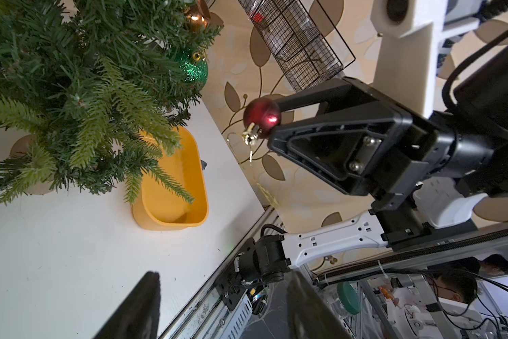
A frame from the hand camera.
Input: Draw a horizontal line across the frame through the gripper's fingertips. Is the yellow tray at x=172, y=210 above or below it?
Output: Above.
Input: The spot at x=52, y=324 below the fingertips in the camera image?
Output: Yes.
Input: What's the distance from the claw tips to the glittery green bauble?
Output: Approximately 213 mm.
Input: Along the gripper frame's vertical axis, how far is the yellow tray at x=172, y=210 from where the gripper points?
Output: Down: 254 mm.
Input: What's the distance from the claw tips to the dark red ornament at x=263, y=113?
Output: Approximately 102 mm.
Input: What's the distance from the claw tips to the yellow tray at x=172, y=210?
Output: Approximately 447 mm.
